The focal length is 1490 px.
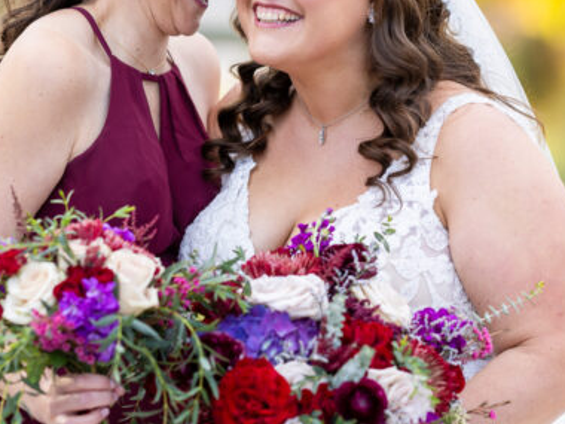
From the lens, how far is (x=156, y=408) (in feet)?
10.5

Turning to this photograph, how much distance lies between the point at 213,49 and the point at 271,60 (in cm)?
95

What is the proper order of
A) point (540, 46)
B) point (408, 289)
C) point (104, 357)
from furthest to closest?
point (540, 46), point (408, 289), point (104, 357)

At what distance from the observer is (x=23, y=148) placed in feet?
10.4

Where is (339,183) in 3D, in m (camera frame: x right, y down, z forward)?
(0.13, -0.06, 3.37)

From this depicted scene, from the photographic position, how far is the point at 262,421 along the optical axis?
2.62 metres

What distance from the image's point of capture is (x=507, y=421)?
306 centimetres

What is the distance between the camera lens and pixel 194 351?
2.78 m

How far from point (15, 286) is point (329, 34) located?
3.27 ft

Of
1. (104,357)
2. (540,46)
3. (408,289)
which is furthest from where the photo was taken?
(540,46)

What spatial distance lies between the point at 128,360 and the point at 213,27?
2601 centimetres

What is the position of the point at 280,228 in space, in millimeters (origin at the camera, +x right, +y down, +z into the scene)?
(-6, 37, 3378)

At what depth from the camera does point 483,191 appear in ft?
10.3

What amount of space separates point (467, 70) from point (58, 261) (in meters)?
1.21

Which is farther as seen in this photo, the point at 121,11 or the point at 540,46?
the point at 540,46

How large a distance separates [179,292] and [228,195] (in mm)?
800

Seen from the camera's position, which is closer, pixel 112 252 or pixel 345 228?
pixel 112 252

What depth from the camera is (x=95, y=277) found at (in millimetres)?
2644

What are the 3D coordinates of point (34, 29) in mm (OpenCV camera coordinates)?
(-560, -415, 3352)

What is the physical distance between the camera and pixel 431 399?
8.94 ft

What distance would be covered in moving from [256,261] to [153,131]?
2.30 feet

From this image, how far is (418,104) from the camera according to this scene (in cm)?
330
